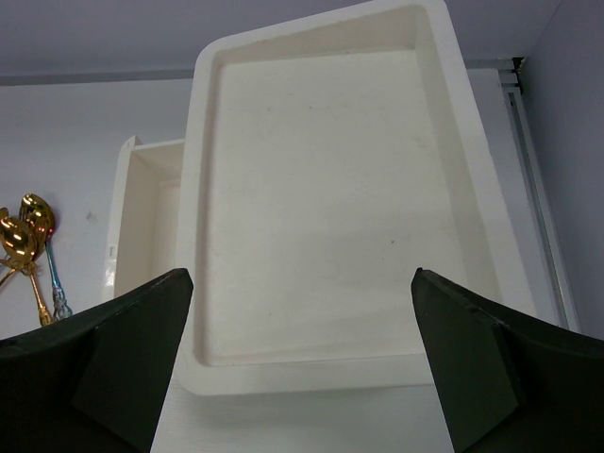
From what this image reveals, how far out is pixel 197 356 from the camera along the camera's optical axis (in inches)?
8.16

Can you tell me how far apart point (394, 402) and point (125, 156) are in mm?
398

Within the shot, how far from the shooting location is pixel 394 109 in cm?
27.4

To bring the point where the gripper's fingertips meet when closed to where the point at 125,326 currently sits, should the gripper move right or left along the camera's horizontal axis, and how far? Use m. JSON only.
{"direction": "left", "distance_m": 0.046}

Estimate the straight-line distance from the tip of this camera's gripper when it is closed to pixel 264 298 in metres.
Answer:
0.085

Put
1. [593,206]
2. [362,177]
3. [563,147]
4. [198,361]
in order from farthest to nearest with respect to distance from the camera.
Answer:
[563,147]
[593,206]
[362,177]
[198,361]

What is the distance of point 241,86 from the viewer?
29.6cm

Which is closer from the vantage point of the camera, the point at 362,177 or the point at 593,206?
the point at 362,177

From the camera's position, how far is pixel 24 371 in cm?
6.3

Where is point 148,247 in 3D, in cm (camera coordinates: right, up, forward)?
(-16.5, -2.5, 40.8)

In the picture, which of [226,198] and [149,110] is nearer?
[226,198]

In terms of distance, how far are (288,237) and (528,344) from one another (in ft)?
0.587

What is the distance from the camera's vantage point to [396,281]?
0.225m

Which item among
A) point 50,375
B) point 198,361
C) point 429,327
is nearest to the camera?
point 50,375

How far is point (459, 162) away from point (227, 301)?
6.61 inches

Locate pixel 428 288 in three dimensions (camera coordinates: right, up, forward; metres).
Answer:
(0.045, -0.022, 0.127)

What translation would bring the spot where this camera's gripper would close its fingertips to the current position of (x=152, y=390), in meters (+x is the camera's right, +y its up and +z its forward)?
(-0.045, -0.030, -0.035)

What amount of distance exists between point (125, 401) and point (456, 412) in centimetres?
9.1

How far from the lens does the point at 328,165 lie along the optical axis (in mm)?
261

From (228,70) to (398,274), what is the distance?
21.1cm

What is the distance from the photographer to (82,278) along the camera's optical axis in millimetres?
501

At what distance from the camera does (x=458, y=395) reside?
0.339 feet

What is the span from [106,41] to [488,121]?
0.616 meters

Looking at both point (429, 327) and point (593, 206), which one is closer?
point (429, 327)

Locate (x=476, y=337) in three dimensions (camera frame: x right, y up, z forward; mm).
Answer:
(44, -28, 92)

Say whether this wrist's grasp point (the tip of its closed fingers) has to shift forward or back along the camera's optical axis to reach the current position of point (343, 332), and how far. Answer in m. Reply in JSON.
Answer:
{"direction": "forward", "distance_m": 0.068}

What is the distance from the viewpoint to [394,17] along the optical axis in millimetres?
280
